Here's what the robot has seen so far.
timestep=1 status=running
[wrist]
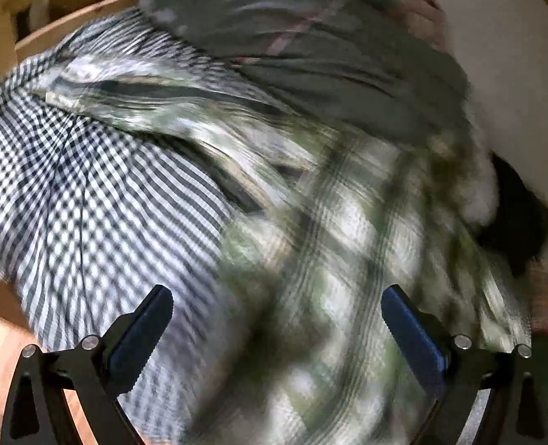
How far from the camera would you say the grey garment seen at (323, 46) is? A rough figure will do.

about 39 centimetres

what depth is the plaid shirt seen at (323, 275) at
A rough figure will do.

about 28 centimetres

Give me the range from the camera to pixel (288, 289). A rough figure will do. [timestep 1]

about 25 centimetres

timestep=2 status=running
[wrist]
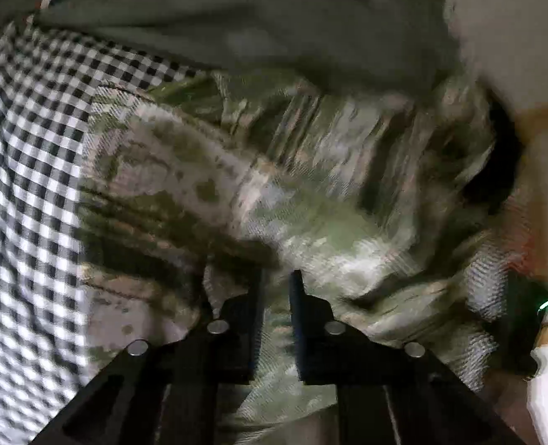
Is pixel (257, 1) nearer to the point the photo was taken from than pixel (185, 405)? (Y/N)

N

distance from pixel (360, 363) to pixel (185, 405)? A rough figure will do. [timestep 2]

about 5 centimetres

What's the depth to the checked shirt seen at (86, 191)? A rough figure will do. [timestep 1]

about 24 centimetres

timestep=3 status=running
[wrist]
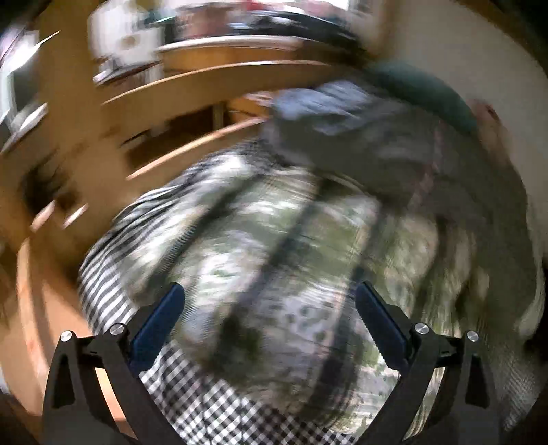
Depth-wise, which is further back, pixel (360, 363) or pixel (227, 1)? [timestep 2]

pixel (227, 1)

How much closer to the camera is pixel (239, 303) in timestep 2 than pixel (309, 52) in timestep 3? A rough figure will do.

45 centimetres

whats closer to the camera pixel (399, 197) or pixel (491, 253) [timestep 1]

pixel (399, 197)

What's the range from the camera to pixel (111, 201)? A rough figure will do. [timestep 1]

about 24 centimetres

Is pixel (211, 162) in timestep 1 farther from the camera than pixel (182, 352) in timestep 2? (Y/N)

Y

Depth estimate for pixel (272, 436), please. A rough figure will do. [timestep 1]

about 20 centimetres

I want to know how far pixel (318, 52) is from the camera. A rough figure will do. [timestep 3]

about 55 centimetres

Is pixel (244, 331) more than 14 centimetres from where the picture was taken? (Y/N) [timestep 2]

N

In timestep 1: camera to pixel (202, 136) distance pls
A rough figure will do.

about 28 centimetres

